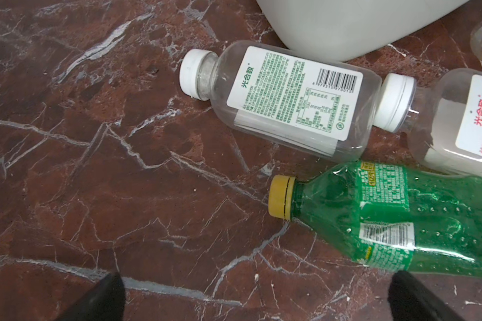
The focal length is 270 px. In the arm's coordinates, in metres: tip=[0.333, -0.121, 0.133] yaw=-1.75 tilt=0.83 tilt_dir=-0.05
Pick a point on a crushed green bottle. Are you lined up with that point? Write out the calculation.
Crushed green bottle: pixel (415, 224)
Going straight down, the gripper lands at: (278, 264)
Error right in the picture ≈ 0.087 m
Error up in the picture ≈ 0.023 m
Picture right, in the arm's axes = (cos(yaw), sin(yaw)) = (cos(-1.75), sin(-1.75)) = (-0.178, -0.984)
Picture up, in the arm's axes = (-sin(yaw), cos(yaw)) = (0.984, -0.178)
Move = error right · picture right + error up · picture up = 0.087 · (-0.178, -0.984) + 0.023 · (0.984, -0.178) = (0.007, -0.090) m
Goal = tip + move = (0.333, -0.121) + (0.007, -0.090) = (0.340, -0.211) m
Length of the move = √(0.007² + (-0.090)²) = 0.090 m
Lined up (within 0.02 m)? 0.090 ≥ 0.02, so no
